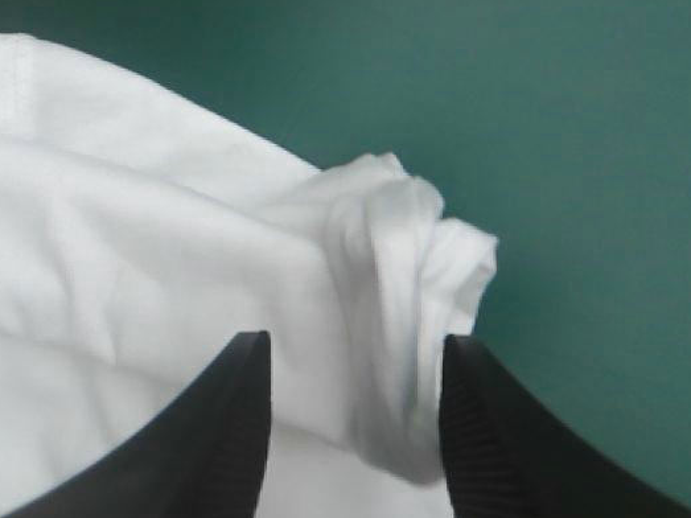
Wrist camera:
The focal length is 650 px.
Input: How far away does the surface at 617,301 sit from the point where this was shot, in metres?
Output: Approx. 0.192 metres.
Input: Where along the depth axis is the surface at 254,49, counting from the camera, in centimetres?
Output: Approx. 19.2 centimetres.
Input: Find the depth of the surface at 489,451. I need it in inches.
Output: Approx. 3.6 inches.
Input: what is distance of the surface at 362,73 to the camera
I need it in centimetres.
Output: Approx. 19.0 centimetres.
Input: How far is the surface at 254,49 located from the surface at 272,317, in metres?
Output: Approx. 0.083 metres.
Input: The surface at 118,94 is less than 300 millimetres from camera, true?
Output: Yes.
